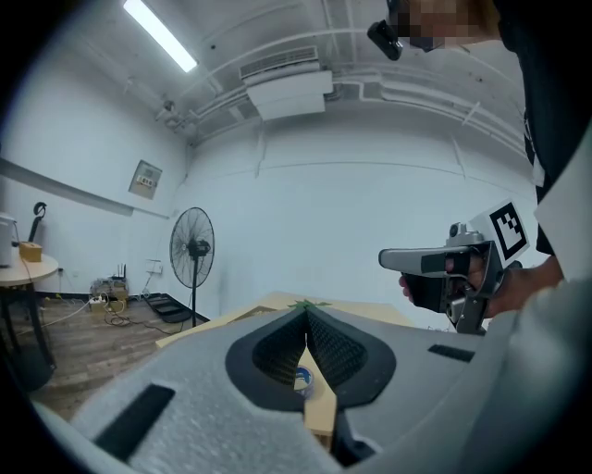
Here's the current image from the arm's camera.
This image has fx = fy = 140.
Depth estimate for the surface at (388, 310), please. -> 0.834 m
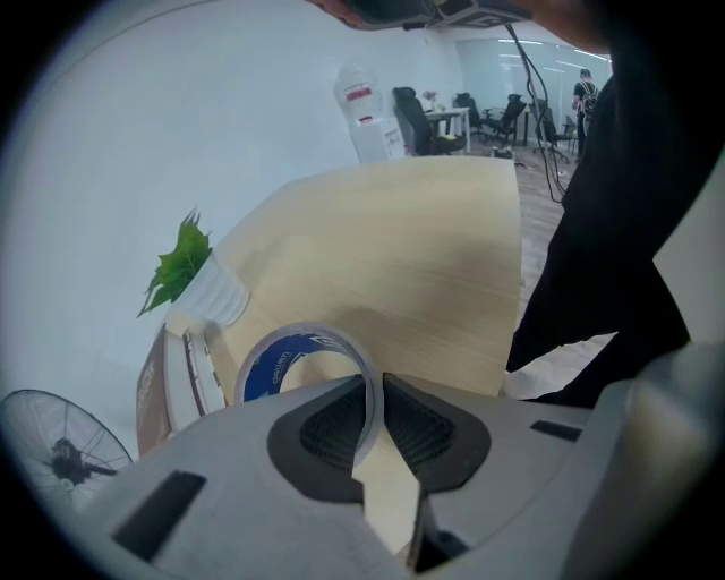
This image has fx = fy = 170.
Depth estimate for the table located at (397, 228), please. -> 0.247 m
